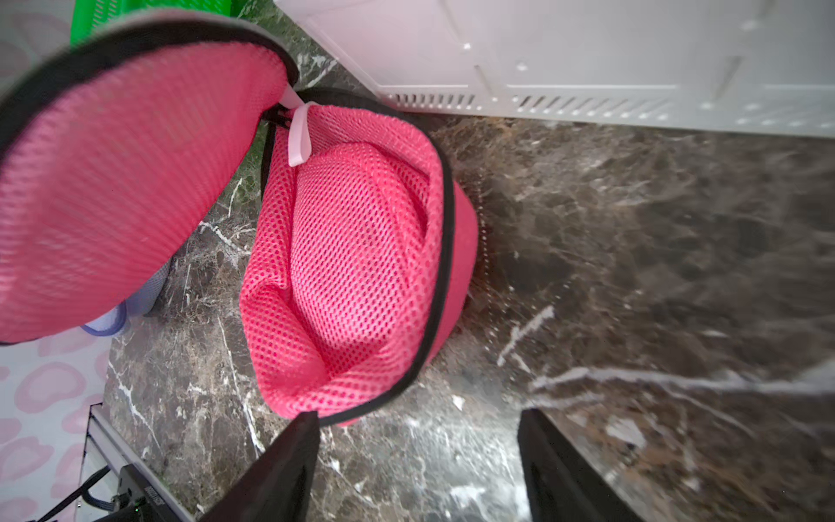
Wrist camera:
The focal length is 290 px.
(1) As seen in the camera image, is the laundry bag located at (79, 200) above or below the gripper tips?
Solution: above
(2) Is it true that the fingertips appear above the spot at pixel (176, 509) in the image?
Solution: yes
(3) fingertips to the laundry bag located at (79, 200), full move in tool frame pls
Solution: left by 11.3 centimeters, up by 6.2 centimeters, forward by 3.2 centimeters
